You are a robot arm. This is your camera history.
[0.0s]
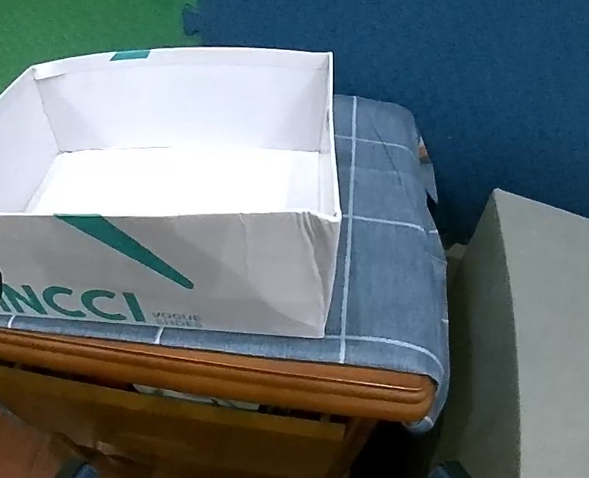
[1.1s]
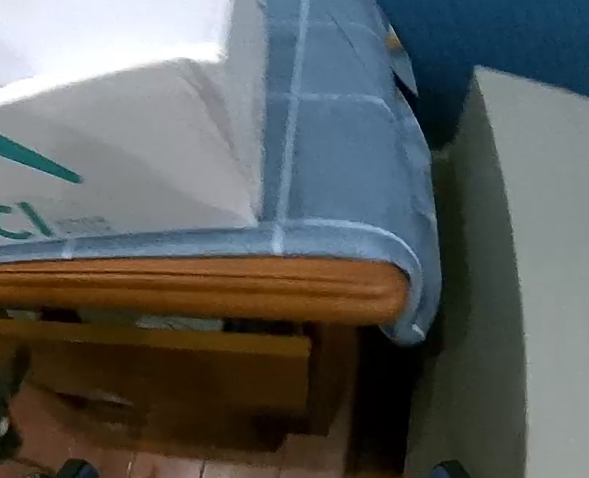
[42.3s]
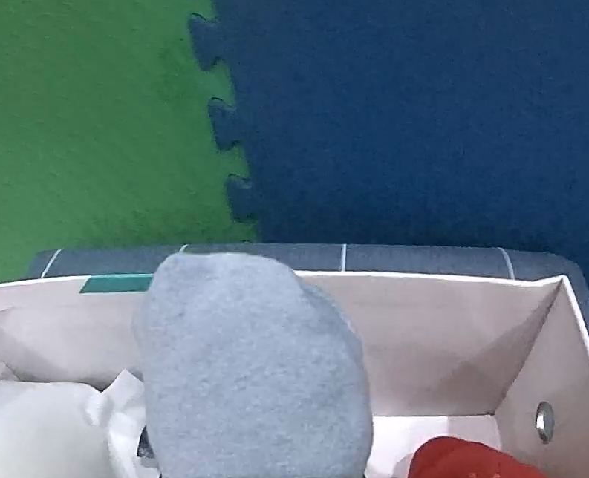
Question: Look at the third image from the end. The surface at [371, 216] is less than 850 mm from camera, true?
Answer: Yes.

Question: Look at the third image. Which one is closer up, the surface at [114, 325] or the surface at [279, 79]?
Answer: The surface at [114, 325].

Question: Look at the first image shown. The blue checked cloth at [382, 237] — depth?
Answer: Approximately 384 mm.

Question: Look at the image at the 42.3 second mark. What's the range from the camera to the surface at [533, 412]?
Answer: Approximately 176 mm.

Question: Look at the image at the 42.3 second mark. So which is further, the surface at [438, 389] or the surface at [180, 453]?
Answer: The surface at [438, 389].

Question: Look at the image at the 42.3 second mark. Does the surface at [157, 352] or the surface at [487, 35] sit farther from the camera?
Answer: The surface at [487, 35].

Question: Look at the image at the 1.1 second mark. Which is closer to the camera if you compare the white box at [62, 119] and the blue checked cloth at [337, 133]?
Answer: The white box.

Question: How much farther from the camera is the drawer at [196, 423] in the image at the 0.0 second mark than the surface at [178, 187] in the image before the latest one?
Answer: 156 mm.

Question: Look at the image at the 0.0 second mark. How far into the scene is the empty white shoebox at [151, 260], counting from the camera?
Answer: Approximately 252 mm.

